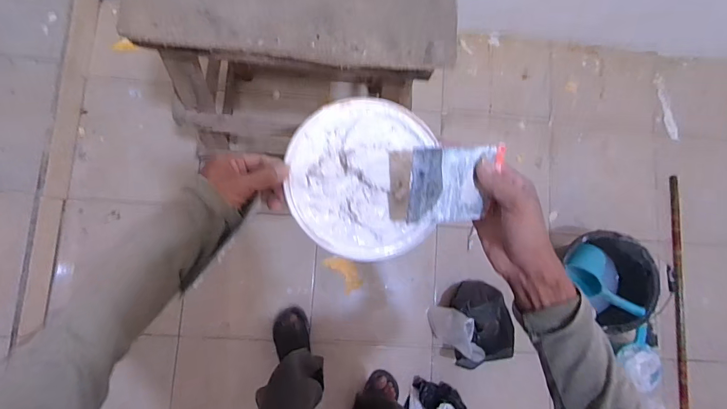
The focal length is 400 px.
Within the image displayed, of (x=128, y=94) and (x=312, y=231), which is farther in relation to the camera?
(x=128, y=94)

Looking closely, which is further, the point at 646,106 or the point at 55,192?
the point at 646,106

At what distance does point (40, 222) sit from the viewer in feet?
3.96

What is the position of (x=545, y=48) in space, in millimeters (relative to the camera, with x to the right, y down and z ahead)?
(669, -573, 1478)

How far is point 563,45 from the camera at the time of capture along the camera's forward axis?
4.907 feet

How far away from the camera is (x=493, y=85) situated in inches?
57.77

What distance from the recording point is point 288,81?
1377 mm

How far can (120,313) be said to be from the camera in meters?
0.33

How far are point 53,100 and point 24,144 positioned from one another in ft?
0.52

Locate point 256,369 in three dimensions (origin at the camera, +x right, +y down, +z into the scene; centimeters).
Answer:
(-34.8, 53.6, 130.9)

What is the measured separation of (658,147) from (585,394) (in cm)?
142.0

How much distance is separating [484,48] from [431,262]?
0.80 metres

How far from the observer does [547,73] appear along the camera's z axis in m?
1.48

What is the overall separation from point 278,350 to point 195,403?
1.125 ft

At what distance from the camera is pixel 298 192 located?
0.43 m

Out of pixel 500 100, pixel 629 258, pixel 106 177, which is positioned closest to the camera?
pixel 629 258

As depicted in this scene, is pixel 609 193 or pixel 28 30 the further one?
pixel 609 193

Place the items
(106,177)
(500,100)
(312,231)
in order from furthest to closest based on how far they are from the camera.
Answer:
(500,100), (106,177), (312,231)

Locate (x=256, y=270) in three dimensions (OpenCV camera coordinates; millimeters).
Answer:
(-354, 219, 1331)

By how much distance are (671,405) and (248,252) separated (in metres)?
1.46

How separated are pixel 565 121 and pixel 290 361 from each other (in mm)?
1319

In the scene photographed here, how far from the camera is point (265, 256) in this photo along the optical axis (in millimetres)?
1328

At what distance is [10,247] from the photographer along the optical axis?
1.18m
